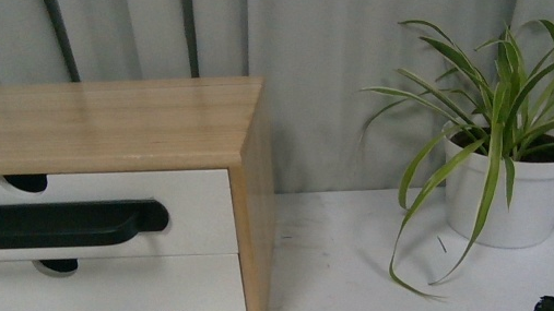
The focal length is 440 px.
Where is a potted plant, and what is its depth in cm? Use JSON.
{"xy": [509, 130], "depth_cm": 52.3}
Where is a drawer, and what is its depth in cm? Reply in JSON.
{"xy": [9, 302], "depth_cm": 40.2}
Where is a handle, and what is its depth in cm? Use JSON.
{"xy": [72, 224], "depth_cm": 32.9}
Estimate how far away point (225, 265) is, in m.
0.379
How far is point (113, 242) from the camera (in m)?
0.326
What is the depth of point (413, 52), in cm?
59.9
